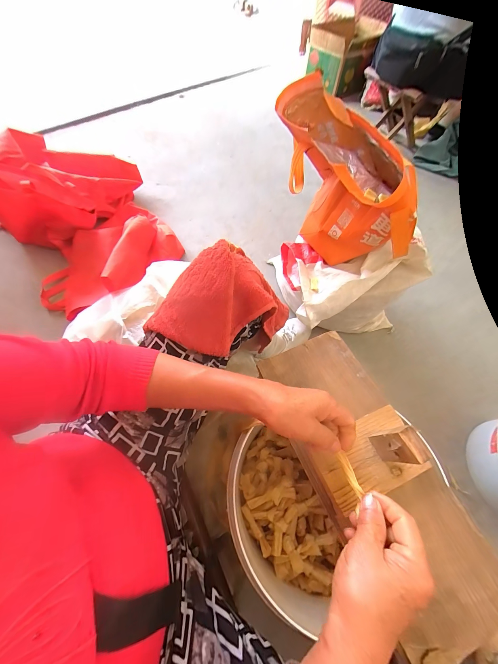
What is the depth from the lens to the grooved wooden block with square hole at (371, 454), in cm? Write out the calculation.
Edge pixels: (325, 487), (415, 436)
True size across the line of sight: about 12.1 cm
Size in pixels = sqrt((415 - 325)^2 + (487 - 436)^2) = 103 px
Focal length: about 260 px
Depth = focal length * true size / size in pixels = 260 * 12.1 / 103 = 30.5 cm
